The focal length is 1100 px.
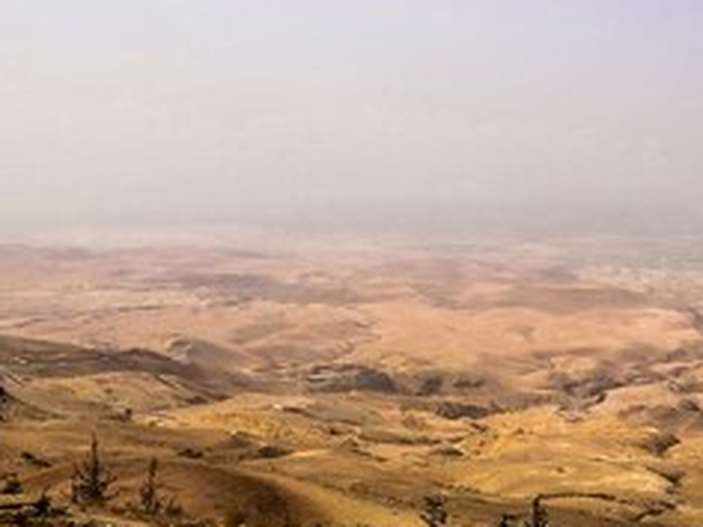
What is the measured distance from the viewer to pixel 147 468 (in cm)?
4521

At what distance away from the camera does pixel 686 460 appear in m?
75.4

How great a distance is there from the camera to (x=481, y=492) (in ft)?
178

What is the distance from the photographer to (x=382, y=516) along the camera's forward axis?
3939 cm

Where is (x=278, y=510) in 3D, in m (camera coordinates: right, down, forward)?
(-2.56, 9.00, 40.05)

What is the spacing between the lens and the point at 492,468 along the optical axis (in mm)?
62571

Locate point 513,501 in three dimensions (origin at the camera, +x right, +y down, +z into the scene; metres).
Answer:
(7.65, 11.28, 50.65)

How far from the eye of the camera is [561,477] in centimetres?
5832

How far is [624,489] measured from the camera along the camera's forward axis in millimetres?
55044

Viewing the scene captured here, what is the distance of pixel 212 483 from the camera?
42163 millimetres

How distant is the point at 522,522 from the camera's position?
42.0 metres
